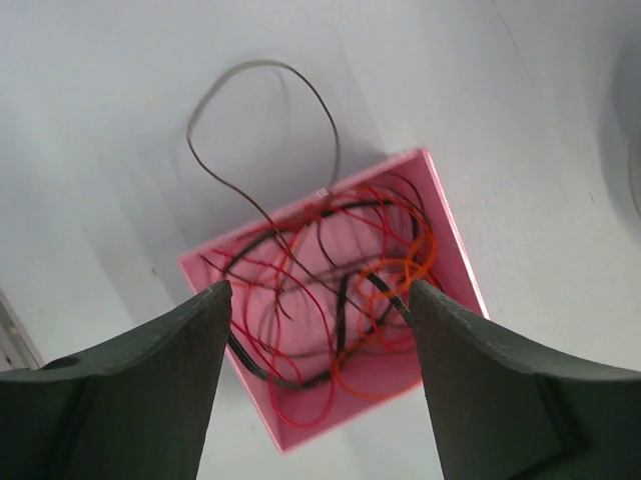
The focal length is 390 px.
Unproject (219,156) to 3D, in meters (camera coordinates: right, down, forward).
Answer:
(-0.078, -0.062, 0.296)

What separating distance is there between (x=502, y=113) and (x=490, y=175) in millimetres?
52

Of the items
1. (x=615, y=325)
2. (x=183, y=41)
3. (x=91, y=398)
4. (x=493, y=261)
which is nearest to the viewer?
(x=91, y=398)

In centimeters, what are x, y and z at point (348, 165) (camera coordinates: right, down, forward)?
(2.0, -5.8, 31.1)

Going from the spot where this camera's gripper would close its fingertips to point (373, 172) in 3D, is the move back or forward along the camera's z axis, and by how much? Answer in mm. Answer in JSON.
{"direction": "forward", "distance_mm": 94}

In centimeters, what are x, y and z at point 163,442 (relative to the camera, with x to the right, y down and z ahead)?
(-3.6, 4.6, 8.8)

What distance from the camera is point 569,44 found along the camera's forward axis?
12.69 inches

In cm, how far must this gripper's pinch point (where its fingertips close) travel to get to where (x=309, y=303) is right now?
16.9

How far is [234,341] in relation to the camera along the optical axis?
240 mm

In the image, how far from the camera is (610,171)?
1.127ft

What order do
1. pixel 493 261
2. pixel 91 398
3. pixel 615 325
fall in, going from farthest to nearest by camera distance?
pixel 615 325 → pixel 493 261 → pixel 91 398

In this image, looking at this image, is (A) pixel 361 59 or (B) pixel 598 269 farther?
(B) pixel 598 269

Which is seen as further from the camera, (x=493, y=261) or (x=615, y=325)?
(x=615, y=325)

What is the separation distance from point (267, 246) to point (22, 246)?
0.592 feet

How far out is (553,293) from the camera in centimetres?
35.3

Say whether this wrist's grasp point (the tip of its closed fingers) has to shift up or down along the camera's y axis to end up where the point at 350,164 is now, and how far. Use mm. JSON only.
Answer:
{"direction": "up", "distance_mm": 77}

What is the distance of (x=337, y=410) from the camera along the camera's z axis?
272 millimetres

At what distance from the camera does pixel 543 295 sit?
352 millimetres

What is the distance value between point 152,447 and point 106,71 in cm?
28.2

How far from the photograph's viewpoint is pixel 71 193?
28.6 cm

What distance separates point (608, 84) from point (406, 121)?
184 millimetres

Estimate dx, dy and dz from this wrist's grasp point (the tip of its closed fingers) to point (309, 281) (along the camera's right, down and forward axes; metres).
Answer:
(-0.008, 0.016, 0.162)

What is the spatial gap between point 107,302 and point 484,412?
29.5 centimetres

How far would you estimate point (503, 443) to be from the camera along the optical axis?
0.073 meters

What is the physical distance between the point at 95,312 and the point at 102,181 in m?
0.101

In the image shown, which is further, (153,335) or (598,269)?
(598,269)

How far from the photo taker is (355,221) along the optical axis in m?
0.312
